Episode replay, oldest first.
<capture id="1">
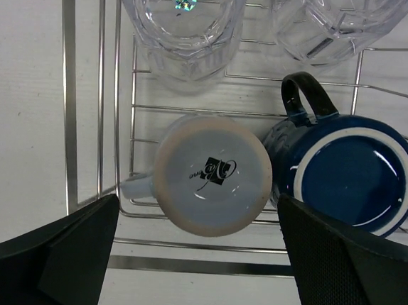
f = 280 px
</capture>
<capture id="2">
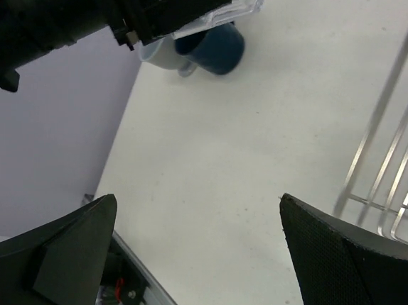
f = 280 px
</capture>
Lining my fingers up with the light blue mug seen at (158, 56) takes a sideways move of three inches to the left.
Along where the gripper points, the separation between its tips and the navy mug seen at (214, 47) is thirteen inches.
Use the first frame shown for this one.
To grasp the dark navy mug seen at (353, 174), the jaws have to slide right.
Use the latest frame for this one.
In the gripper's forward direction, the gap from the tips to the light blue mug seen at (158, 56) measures fifteen inches.
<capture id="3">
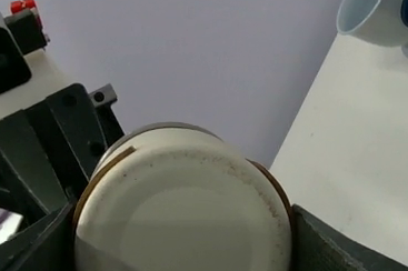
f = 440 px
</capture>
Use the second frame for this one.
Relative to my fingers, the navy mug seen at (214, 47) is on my right.
